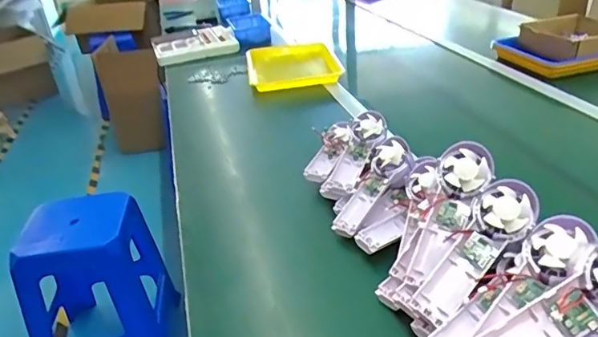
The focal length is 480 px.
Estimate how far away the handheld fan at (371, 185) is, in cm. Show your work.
Edges: (402, 138), (346, 237)
True span ≈ 16.8 cm
Span in the image = √((402 − 346)² + (237 − 138)²) = 114 px
Distance = focal length × true span ÷ span in the image = 480 × 16.8 ÷ 114 = 70.7 cm
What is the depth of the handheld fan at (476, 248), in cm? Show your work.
Edges: (534, 190), (411, 324)
True span ≈ 19.8 cm
Span in the image = √((534 − 411)² + (324 − 190)²) = 182 px
Distance = focal length × true span ÷ span in the image = 480 × 19.8 ÷ 182 = 52.2 cm
